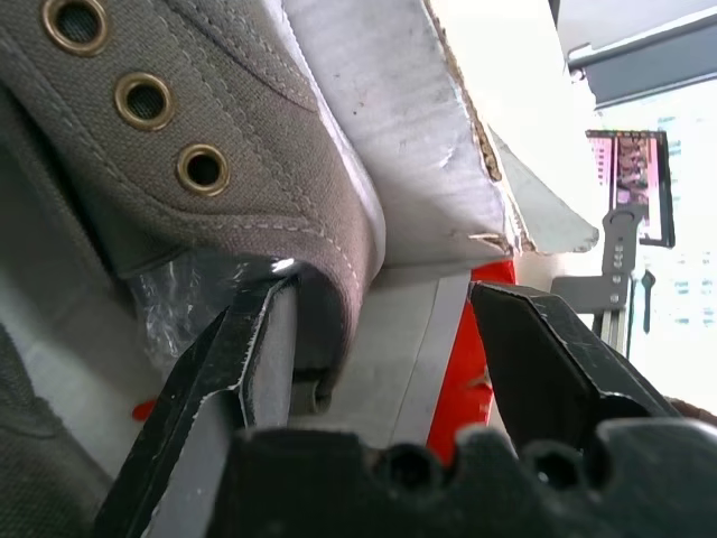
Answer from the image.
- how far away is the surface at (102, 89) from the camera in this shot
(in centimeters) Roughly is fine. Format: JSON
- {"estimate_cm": 7}
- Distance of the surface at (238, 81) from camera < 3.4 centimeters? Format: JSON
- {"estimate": false}
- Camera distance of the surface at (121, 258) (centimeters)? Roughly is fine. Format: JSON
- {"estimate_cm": 8}
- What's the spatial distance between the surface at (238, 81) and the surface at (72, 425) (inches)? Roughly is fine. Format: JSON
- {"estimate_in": 3}
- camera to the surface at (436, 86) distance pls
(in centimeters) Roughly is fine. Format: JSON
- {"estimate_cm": 10}
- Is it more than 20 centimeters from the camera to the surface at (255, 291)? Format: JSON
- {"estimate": false}
